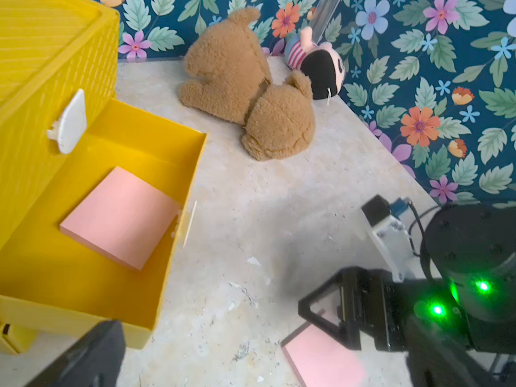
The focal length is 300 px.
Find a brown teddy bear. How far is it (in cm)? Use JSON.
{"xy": [234, 92], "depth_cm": 47.6}
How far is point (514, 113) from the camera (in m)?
0.584
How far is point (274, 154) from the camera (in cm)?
49.1
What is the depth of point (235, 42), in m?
0.465
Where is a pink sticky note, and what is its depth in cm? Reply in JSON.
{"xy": [120, 221], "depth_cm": 27.6}
